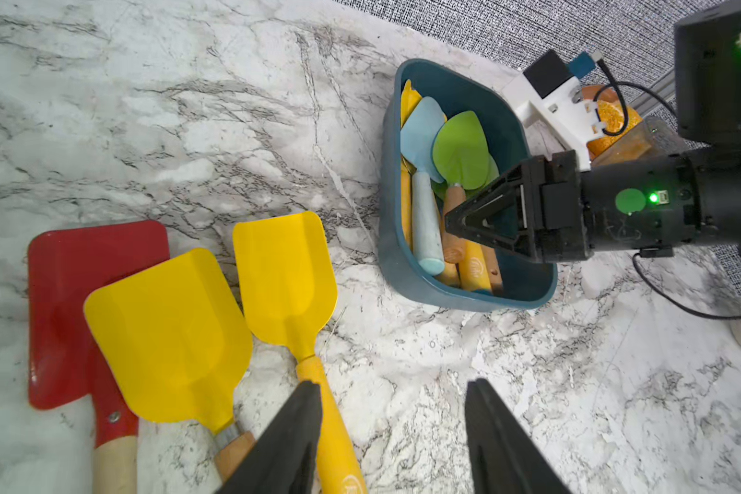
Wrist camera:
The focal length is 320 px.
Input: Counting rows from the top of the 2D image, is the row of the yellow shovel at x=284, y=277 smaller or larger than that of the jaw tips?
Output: smaller
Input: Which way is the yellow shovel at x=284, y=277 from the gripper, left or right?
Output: left
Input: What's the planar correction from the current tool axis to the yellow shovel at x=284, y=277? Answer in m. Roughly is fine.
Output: 0.07 to the left, 0.05 down
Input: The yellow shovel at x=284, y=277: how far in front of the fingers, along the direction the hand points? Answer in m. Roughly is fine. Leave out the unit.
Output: 0.12
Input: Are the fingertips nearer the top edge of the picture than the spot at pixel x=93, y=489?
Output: yes
